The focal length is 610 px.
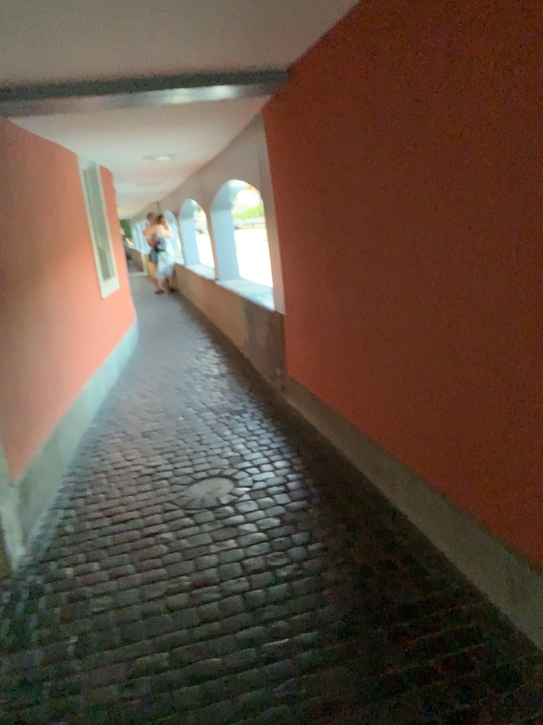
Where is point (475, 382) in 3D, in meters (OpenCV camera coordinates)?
(0.66, 0.09, 1.95)

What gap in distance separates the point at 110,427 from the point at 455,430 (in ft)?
8.73

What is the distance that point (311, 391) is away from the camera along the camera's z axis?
3.75 meters

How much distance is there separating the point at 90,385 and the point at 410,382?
3140mm

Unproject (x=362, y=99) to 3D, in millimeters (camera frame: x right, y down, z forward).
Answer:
(367, -1021, 2424)

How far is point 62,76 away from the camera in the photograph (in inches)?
111

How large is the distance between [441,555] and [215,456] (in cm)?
154

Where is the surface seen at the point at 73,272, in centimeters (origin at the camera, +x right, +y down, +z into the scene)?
(-149, -62, 458)

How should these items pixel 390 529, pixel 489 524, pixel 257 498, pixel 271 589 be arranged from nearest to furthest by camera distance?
1. pixel 489 524
2. pixel 271 589
3. pixel 390 529
4. pixel 257 498

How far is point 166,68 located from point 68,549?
7.34 ft

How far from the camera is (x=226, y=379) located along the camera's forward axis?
4980mm

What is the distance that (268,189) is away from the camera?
4008mm

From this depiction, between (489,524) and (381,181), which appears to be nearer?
(489,524)

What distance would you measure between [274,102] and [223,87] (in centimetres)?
50

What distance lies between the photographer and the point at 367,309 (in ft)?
8.91

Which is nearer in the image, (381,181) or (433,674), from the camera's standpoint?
(433,674)

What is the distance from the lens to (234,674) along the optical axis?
6.05 ft

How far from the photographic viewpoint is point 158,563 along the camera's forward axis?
2.45 meters

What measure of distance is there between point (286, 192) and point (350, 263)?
3.31 feet

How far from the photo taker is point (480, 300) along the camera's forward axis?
1852mm

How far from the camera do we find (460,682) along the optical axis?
1718 mm

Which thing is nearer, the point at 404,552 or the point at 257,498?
the point at 404,552

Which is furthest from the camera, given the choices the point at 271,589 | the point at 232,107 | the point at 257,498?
the point at 232,107
